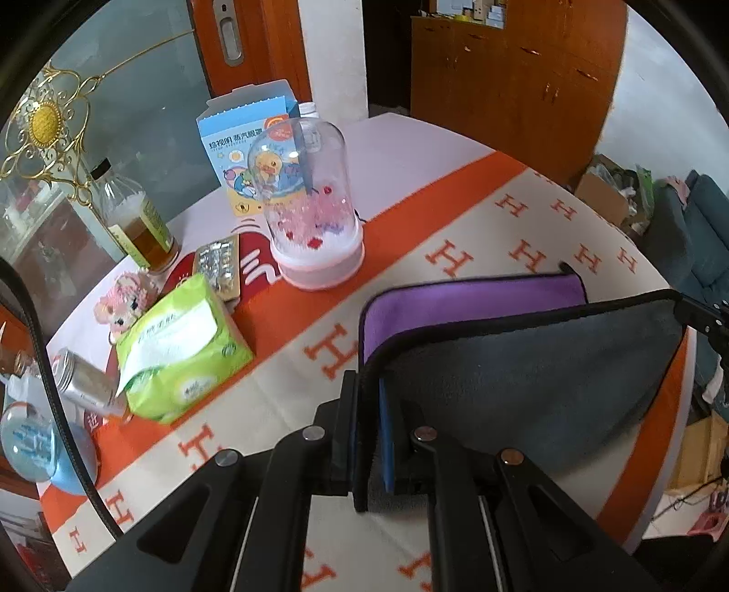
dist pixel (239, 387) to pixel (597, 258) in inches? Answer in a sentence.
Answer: The direct distance between pixel (239, 387) and pixel (597, 258) works out to 20.5 in.
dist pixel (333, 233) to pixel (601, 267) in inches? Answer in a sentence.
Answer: The direct distance between pixel (333, 233) and pixel (601, 267) works out to 15.8 in.
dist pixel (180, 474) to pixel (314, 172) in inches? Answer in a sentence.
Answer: The direct distance between pixel (180, 474) and pixel (314, 172) works out to 12.6 in.
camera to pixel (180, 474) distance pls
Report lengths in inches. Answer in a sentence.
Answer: In this image, the depth of pixel (180, 474) is roughly 8.0 in.
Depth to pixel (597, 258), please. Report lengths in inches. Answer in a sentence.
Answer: Pixel (597, 258) is at a depth of 12.6 in.
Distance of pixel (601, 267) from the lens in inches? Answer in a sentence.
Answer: The range from the camera to pixel (601, 267) is 12.3 in.
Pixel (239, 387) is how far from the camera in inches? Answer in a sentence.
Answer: As far as I can tell, pixel (239, 387) is 10.1 in from the camera.
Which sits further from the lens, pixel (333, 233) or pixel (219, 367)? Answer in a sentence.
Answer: In this photo, of pixel (219, 367) and pixel (333, 233), the more distant one is pixel (333, 233).
